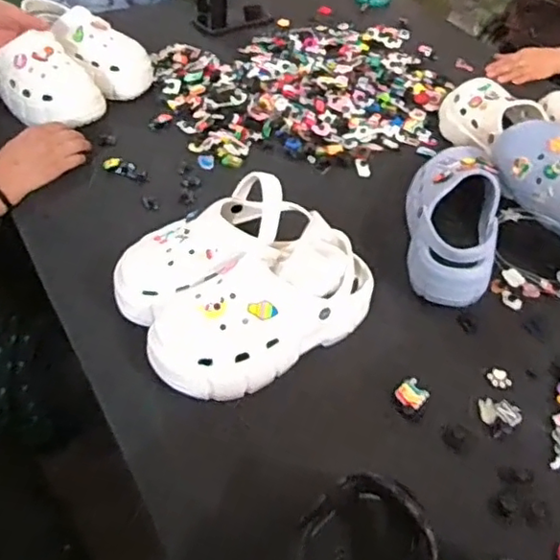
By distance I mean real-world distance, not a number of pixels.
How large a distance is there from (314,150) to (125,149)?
0.957ft

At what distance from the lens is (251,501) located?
0.566m

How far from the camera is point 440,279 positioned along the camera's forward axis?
70.7 centimetres

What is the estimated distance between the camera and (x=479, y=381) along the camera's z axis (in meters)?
0.659

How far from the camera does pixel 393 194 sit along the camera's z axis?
2.851 ft

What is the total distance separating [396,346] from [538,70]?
74.0cm

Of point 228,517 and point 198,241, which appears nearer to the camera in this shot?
point 228,517

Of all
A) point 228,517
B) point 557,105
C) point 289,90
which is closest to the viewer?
point 228,517

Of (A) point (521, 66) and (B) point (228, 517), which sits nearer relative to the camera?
(B) point (228, 517)

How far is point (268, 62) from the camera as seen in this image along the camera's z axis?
109.3 cm

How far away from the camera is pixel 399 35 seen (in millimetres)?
1211

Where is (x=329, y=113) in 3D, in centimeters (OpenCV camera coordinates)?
(8.4, -28.3, 99.1)

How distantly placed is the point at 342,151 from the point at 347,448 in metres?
0.500

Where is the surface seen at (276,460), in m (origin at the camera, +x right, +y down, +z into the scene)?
(-0.003, 0.177, 0.592)

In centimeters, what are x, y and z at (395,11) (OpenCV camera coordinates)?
(25.9, -60.1, 129.1)

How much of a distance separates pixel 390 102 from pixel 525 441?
63.7cm

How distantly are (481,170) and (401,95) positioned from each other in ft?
1.136

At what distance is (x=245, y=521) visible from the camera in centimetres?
54.4

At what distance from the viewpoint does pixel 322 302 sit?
2.036 ft

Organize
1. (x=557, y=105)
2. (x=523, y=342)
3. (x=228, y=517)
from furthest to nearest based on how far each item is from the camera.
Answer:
1. (x=557, y=105)
2. (x=523, y=342)
3. (x=228, y=517)

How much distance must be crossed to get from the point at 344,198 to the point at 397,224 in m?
0.084

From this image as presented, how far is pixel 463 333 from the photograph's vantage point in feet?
2.299

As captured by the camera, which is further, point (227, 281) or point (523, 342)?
point (523, 342)
